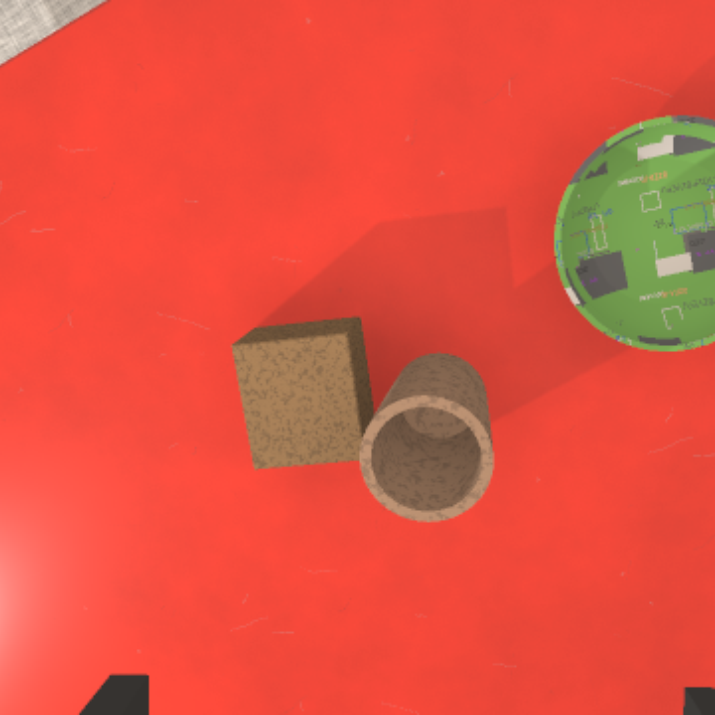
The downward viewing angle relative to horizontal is 73 deg.
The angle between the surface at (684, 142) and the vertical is 46 deg.
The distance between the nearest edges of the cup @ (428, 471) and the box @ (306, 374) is 0.8 cm.
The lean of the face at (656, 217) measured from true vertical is 90 deg.
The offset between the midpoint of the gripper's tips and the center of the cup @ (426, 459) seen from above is 4.0 cm.
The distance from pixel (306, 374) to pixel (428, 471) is 7.1 cm.
